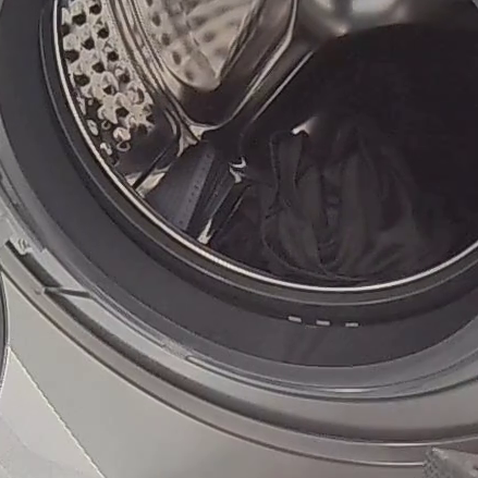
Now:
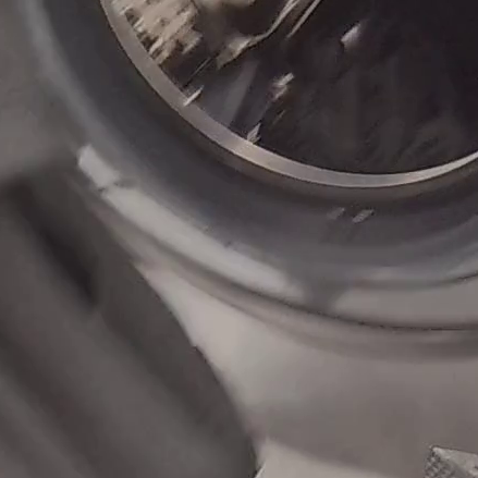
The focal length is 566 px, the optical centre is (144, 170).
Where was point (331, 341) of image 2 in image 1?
[294, 447]
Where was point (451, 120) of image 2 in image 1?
[411, 226]
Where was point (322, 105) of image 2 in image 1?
[283, 206]
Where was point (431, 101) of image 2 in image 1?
[392, 205]
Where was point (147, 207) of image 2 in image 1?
[106, 315]
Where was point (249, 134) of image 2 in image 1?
[207, 230]
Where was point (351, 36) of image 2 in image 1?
[307, 127]
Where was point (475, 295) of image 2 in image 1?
[437, 408]
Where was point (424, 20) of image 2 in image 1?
[384, 120]
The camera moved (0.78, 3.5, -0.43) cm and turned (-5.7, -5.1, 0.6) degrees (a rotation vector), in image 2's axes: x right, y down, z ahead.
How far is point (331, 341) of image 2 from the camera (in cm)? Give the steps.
In image 1: (294, 447)
Lens distortion: too large to triangulate
Estimated depth ≈ 37.9 cm
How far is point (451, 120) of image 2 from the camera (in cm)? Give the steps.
In image 1: (411, 226)
Lens distortion: too large to triangulate
Estimated depth ≈ 36.6 cm
